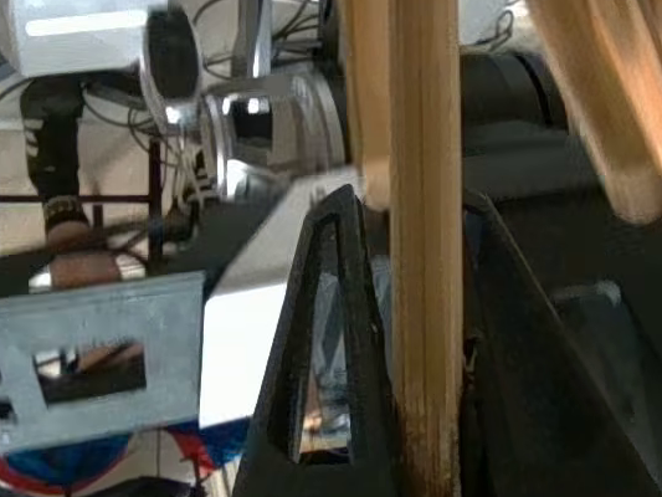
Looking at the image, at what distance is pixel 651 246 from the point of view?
0.414 meters

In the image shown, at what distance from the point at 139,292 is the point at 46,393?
9.4 cm

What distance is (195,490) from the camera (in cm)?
156.2

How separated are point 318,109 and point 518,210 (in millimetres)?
132

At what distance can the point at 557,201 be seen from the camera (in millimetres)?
425

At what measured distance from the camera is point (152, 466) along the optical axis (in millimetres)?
1531

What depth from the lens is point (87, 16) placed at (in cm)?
75.3

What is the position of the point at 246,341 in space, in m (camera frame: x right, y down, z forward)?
(-0.043, 0.046, 0.406)

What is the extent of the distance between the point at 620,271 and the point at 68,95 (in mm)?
1129

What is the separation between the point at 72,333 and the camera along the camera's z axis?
37.5 centimetres

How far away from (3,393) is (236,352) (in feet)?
0.386

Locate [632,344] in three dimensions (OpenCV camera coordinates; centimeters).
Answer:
(14.8, 4.7, 39.5)

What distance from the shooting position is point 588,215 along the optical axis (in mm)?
422

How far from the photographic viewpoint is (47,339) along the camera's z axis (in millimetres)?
375

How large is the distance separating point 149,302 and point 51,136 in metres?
1.109

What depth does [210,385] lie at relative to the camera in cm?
43.7

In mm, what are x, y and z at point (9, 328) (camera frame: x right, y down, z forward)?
(-145, 36, 362)
